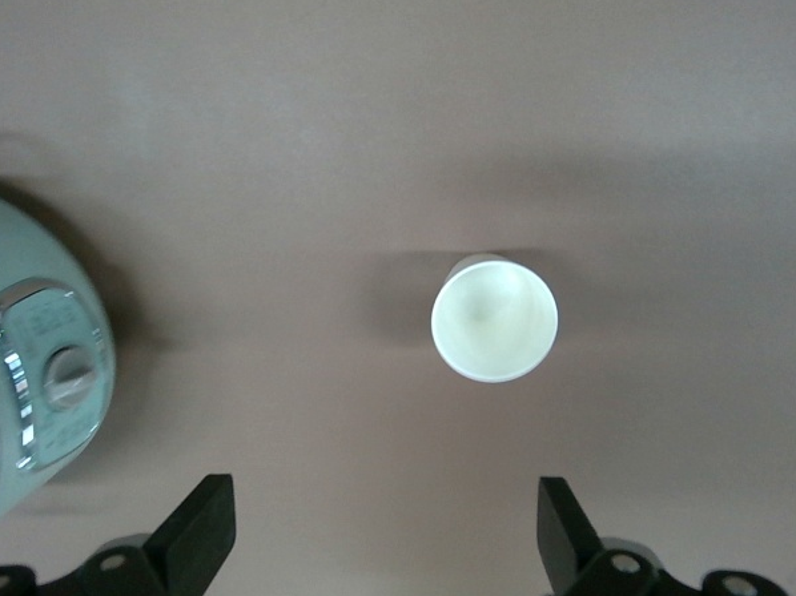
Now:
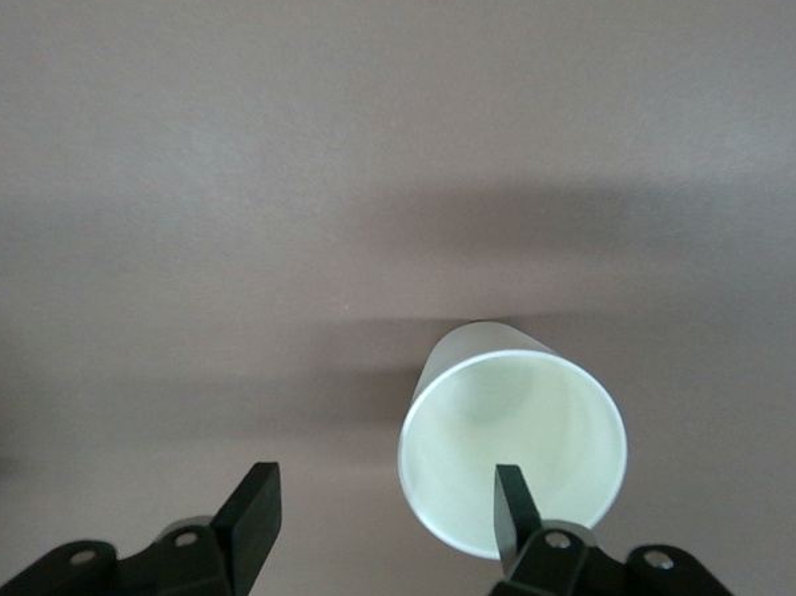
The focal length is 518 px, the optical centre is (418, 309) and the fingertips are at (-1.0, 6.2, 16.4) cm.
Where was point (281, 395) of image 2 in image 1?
[351, 302]
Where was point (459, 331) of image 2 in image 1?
[467, 260]
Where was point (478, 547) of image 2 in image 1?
[476, 373]
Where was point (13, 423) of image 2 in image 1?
[177, 315]
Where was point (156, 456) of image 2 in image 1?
[266, 343]
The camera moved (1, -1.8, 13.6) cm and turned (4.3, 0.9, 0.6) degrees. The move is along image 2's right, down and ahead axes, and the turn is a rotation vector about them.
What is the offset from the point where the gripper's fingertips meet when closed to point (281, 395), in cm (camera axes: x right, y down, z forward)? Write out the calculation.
Same point in image 1: (351, 302)
Lens distortion: small
Corrected for the turn = (351, 302) rotated by (-4.3, -0.9, -0.6) degrees = (343, 342)
Shift in x = 343 - 281 = 62 px
Pixels from centre = 343 - 418 = -75 px
Depth = (focal length * move right - pixels from centre * move ahead) / shift = (518 * 1 - (-75) * 13.6) / 62 = (518 - (-1020)) / 62 = 1538 / 62 = 24.8 cm
Right of the camera = (x - centre x) * depth / focal length = (281 - 418) * 24.8 / 518 = -6.6 cm
Down from the camera = (y - centre y) * depth / focal length = (395 - 309) * 24.8 / 518 = 4.1 cm
Offset = (right, down, depth) - fingertips = (-6.6, 4.1, 24.8) - (-1.0, 6.2, 16.4) = (-5.6, -2.1, 8.4) cm
Is that point where the fingertips would close? no
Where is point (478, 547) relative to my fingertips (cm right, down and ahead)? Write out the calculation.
Same point in image 1: (476, 373)
Lens distortion: small
Corrected for the turn = (476, 373) rotated by (-4.3, -0.9, -0.6) degrees = (469, 412)
Shift in y = 412 - 547 = -135 px
Pixels from centre = 412 - 309 = 103 px
Depth = (focal length * move down - pixels from centre * move ahead) / shift = (518 * (-1.8) - 103 * 13.6) / (-135) = (-932.4 - 1400.8) / (-135) = -2333.2 / (-135) = 17.3 cm
Right of the camera = (x - centre x) * depth / focal length = (478 - 418) * 17.3 / 518 = 2.0 cm
Down from the camera = (y - centre y) * depth / focal length = (547 - 309) * 17.3 / 518 = 7.9 cm
Offset = (right, down, depth) - fingertips = (2.0, 7.9, 17.3) - (-1.0, 6.2, 16.4) = (3.0, 1.7, 0.9) cm
Is that point where the fingertips would close? no
